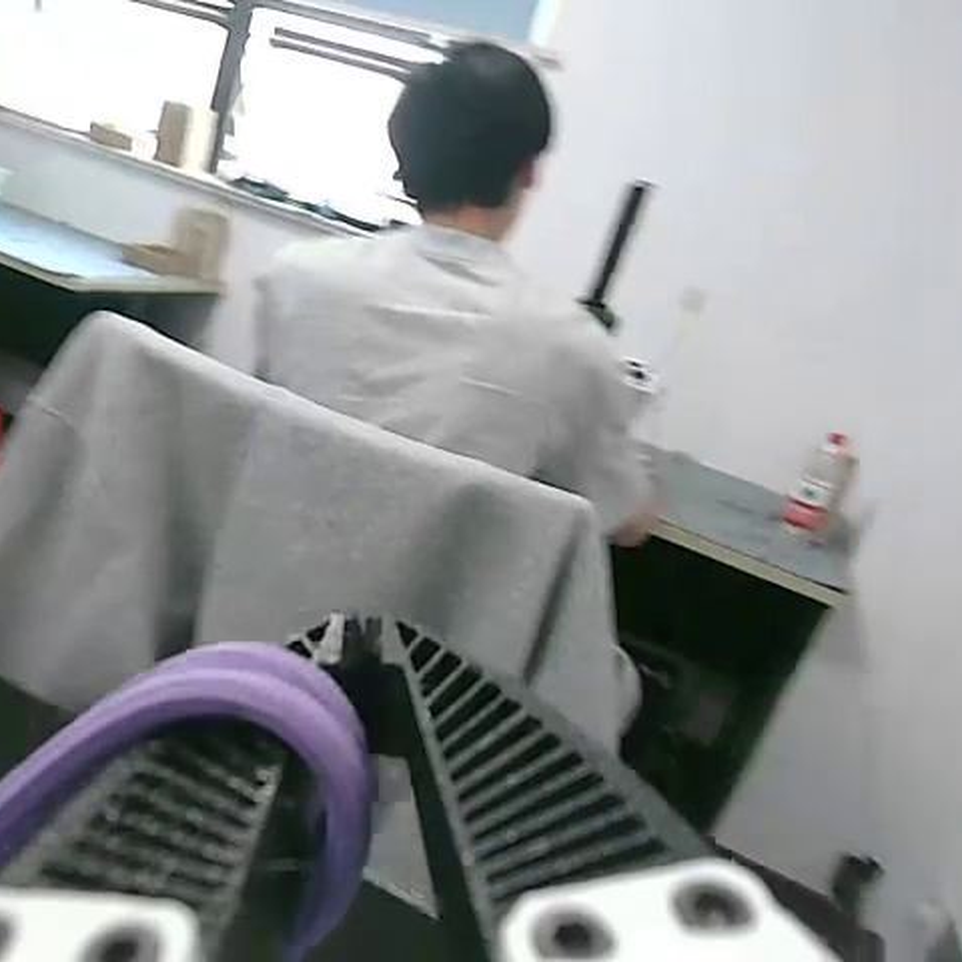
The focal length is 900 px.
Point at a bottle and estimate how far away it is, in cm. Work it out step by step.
Pixel: (814, 500)
Edge pixels: (798, 531), (844, 438)
Span in pixels = sqrt((844 - 798)**2 + (531 - 438)**2) = 104 px
Real span ~ 19.5 cm
Depth = focal length * real span / span in pixels = 900 * 19.5 / 104 = 168.8 cm
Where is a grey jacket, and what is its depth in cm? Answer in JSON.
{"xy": [169, 506], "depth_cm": 77.4}
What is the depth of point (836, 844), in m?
1.73
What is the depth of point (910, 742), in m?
1.64
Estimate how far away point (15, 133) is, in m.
2.69
